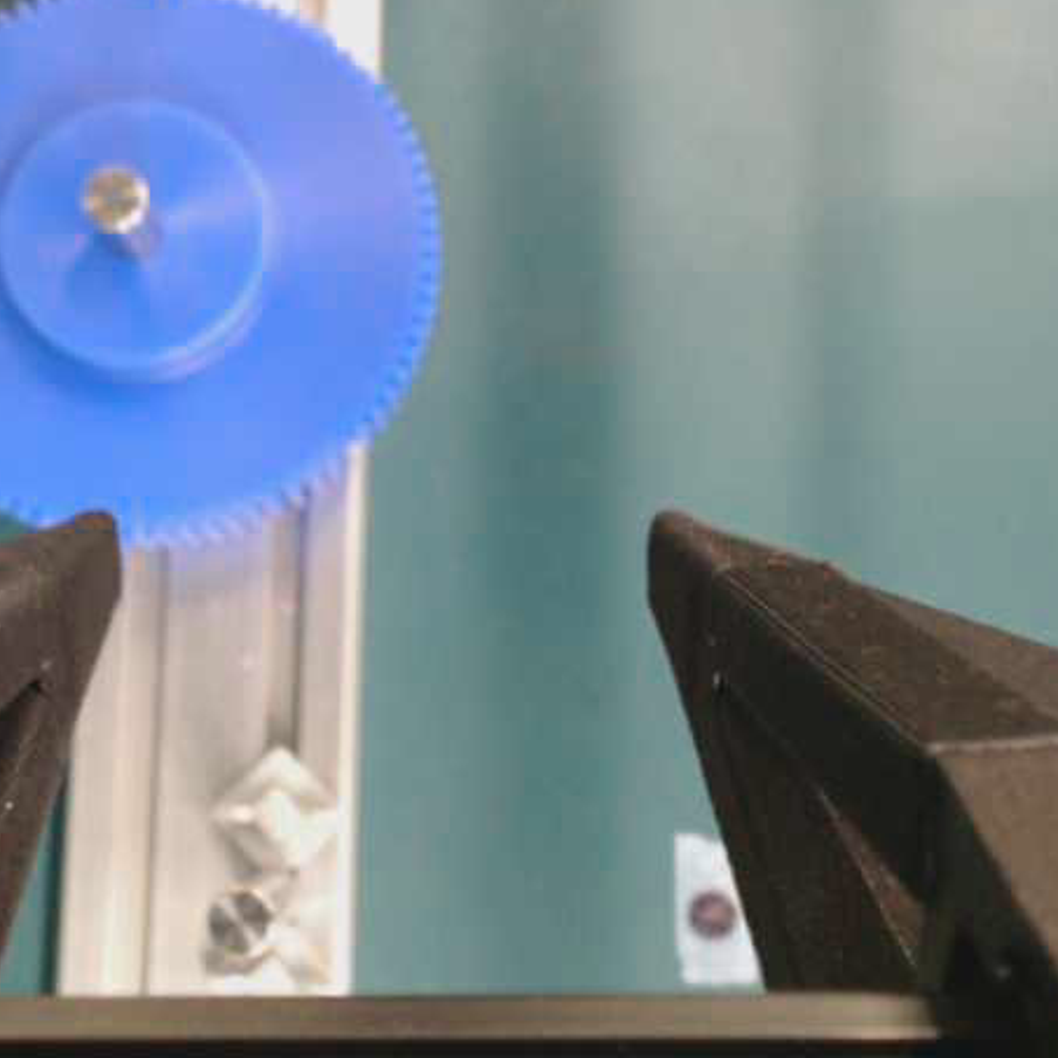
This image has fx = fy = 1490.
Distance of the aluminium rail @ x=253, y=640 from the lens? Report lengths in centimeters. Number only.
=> 33
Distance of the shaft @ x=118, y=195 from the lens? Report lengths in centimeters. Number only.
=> 28
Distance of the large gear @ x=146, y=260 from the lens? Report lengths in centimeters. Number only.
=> 30
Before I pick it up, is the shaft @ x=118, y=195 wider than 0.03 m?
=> no
